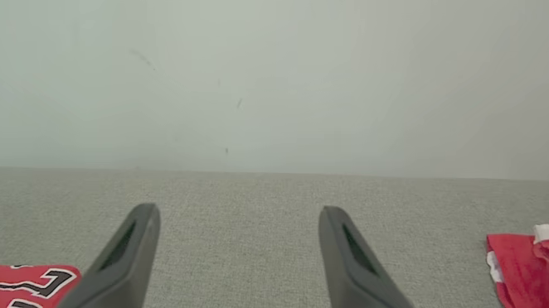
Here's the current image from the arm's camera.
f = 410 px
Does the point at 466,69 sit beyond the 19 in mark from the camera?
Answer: yes
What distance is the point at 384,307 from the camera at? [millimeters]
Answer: About 77 mm from the camera.
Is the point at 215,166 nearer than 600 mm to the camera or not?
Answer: no
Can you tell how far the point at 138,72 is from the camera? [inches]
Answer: It's about 27.3 in away.
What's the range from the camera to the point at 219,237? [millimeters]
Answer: The point at 219,237 sits about 350 mm away.
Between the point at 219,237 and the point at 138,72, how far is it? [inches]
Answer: Estimated: 17.5 in.
